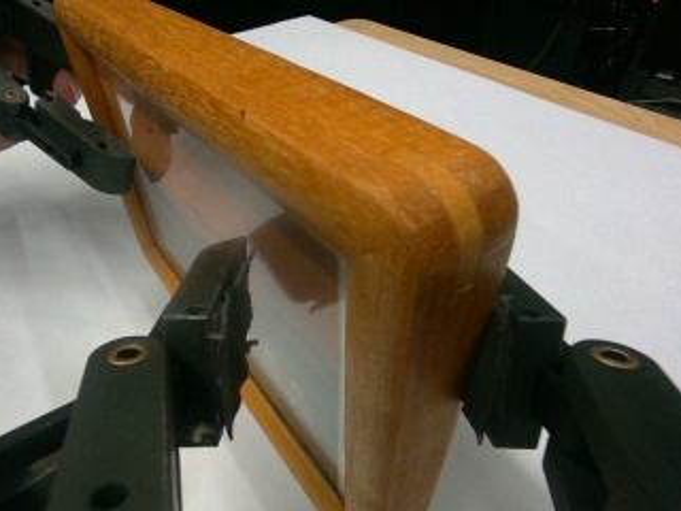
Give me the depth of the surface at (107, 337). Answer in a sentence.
I'd estimate 21.2 centimeters.

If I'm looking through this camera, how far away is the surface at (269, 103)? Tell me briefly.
Estimated at 7.7 centimeters.

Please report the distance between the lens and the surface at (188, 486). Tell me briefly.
Close to 16.3 centimeters.

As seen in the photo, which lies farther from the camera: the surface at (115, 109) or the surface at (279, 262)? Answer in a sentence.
It would be the surface at (115, 109).

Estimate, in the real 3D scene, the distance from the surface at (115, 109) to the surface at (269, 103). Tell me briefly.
Somewhere around 12.4 centimeters.

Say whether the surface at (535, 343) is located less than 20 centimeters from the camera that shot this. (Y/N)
Y

